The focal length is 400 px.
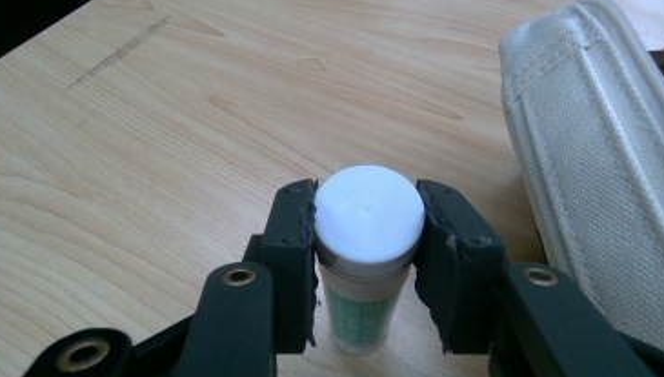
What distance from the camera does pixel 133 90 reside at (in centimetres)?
25.5

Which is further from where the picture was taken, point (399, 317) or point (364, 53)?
point (364, 53)

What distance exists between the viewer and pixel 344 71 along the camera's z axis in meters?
0.256

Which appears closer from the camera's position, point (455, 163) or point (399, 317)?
point (399, 317)

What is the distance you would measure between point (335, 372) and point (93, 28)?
0.299m

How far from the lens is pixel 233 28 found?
0.287 meters

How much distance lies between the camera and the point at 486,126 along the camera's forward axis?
22.6cm

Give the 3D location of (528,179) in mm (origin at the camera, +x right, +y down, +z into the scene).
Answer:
(57, -3, 115)

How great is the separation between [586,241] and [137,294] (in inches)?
6.94

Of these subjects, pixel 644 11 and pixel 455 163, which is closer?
pixel 455 163

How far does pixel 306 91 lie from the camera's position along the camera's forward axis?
247 mm

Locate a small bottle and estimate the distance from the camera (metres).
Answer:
[366,272], 0.085 metres

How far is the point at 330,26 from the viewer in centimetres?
28.3

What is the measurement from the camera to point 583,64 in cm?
10.5

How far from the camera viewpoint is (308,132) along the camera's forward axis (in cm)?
22.9

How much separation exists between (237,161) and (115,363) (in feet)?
0.564

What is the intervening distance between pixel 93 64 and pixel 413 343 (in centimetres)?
27.1

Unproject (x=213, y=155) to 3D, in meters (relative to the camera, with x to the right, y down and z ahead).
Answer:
(-0.067, -0.018, 0.223)
